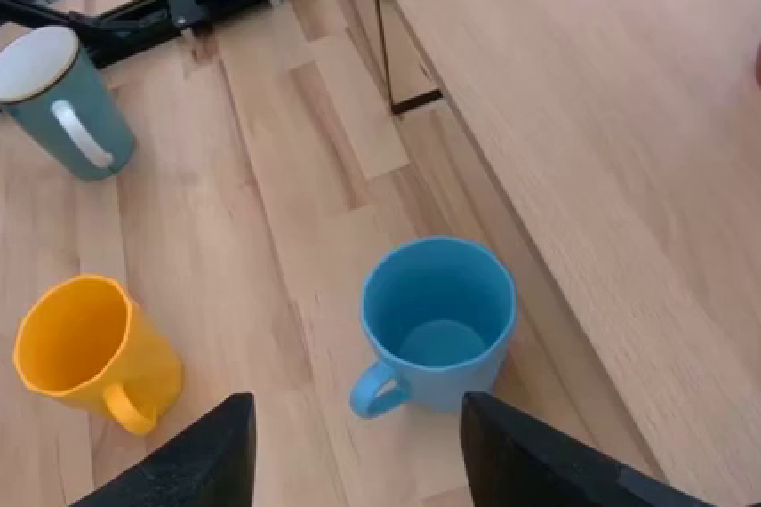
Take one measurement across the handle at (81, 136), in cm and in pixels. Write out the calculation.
True span ≈ 7.6 cm
Edge pixels: (54, 101), (106, 167)
Apparent span = √((106 - 54)² + (167 - 101)²) = 84 px
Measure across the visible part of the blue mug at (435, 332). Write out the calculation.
True span ≈ 10.6 cm
Edge pixels: (427, 406), (447, 237)
Apparent span = √((447 - 427)² + (406 - 237)²) = 170 px
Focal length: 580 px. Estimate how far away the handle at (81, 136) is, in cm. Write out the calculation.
Depth = focal length · true span / apparent span = 580 · 7.6 / 84 = 52.5 cm
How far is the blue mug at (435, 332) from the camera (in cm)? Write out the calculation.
Depth = focal length · true span / apparent span = 580 · 10.6 / 170 = 36.2 cm
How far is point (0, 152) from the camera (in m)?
0.661
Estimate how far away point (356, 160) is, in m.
0.522
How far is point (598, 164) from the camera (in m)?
0.286
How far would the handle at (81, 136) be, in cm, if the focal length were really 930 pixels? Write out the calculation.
Depth = focal length · true span / apparent span = 930 · 7.6 / 84 = 84.1 cm
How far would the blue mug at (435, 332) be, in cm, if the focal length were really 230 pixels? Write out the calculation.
Depth = focal length · true span / apparent span = 230 · 10.6 / 170 = 14.3 cm
